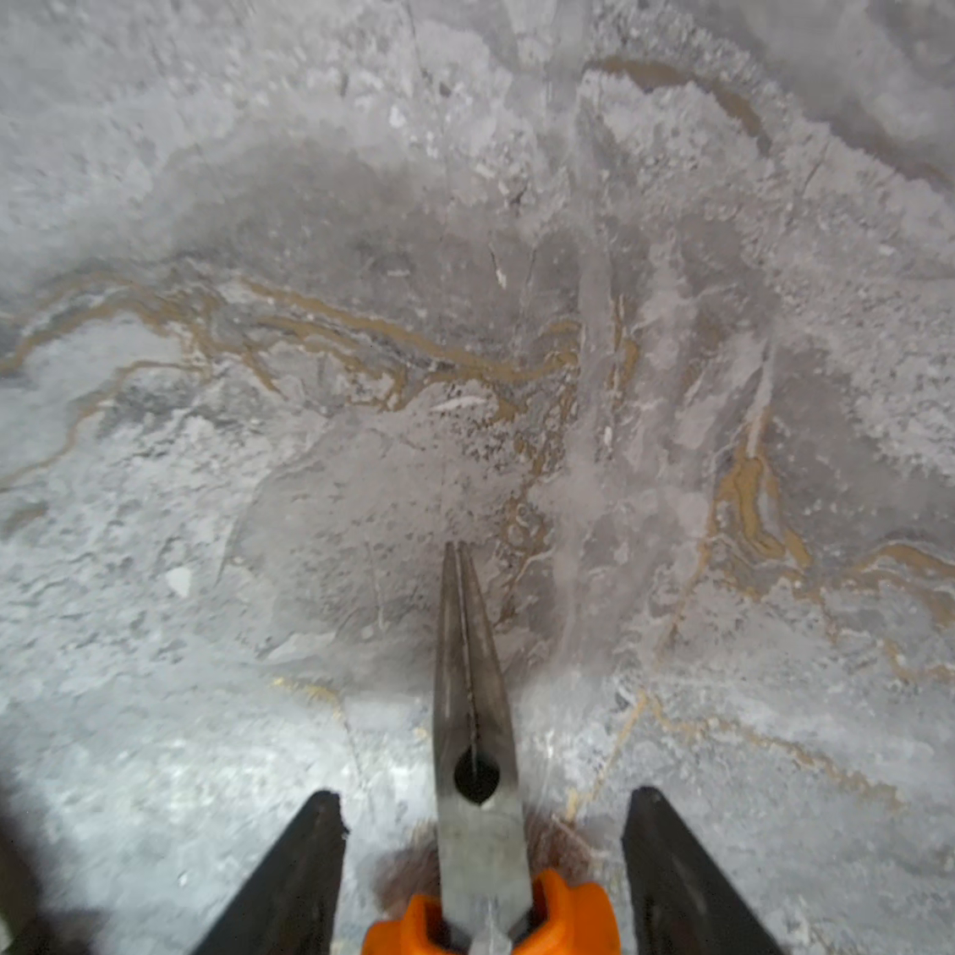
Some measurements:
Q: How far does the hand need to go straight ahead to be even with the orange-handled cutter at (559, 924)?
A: about 0.008 m
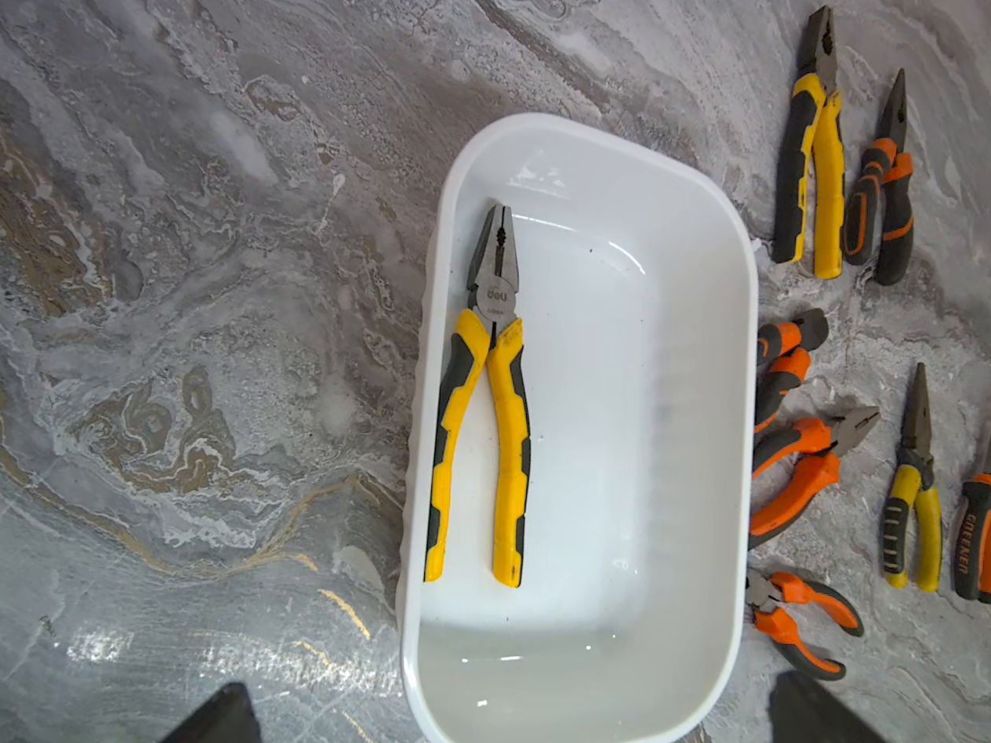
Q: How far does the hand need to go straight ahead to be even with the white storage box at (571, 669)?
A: about 0.116 m
